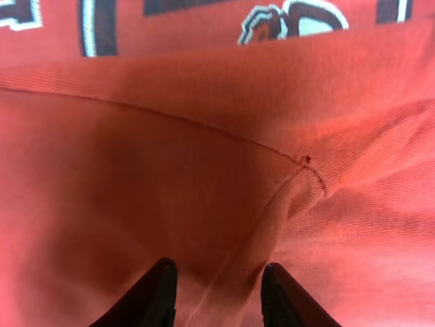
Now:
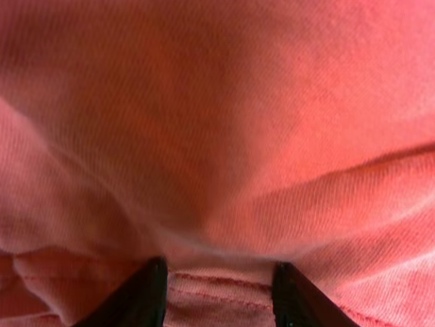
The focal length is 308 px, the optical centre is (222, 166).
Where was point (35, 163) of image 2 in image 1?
out of view
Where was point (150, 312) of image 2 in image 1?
on the gripper
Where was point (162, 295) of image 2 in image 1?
on the gripper
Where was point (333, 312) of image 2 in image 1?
on the gripper
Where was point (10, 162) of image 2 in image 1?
out of view
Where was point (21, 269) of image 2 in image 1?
out of view
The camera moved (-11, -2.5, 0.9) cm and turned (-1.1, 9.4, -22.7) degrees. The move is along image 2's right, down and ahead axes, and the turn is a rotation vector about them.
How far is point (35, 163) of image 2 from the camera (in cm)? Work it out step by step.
Match in image 1: out of view, so can't triangulate
Estimated depth ≈ 8.4 cm
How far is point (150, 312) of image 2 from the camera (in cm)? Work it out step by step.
Match in image 1: it moves with the camera, so can't triangulate
Estimated depth ≈ 7.8 cm
